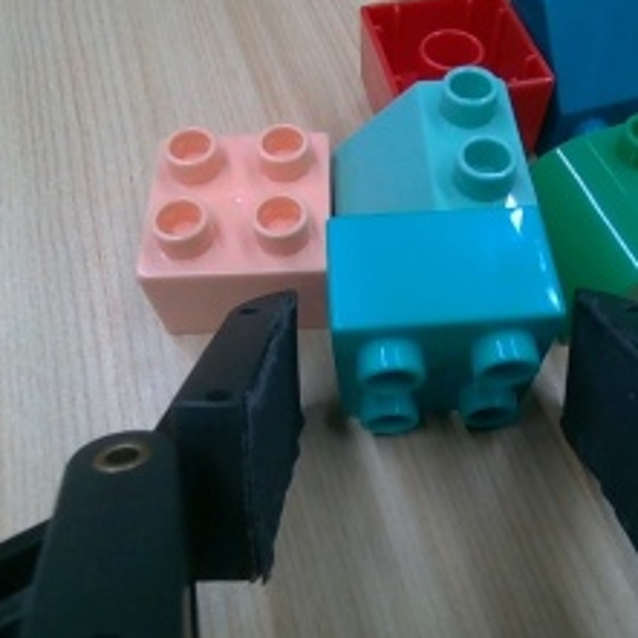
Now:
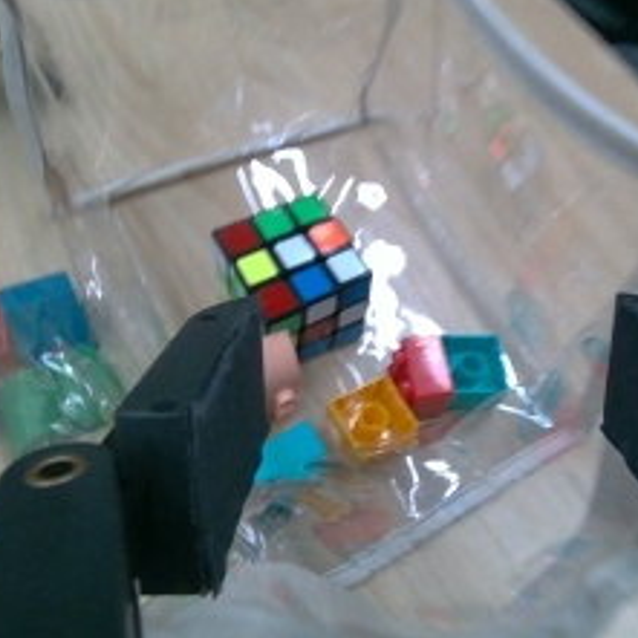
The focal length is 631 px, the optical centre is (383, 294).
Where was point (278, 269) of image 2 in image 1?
out of view
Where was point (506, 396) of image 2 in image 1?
out of view
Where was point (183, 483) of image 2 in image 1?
on the gripper
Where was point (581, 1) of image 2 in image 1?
out of view
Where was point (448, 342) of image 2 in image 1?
out of view
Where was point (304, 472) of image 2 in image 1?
out of view
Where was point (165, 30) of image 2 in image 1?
out of view
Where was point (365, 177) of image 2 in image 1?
out of view
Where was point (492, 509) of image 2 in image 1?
out of view
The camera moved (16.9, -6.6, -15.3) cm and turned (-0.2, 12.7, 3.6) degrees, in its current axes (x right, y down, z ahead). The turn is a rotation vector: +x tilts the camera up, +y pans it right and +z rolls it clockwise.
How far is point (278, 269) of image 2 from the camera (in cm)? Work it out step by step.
Match in image 1: out of view, so can't triangulate
Depth ≈ 28.0 cm
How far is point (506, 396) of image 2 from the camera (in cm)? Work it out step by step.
Match in image 1: out of view, so can't triangulate
Depth ≈ 32.7 cm
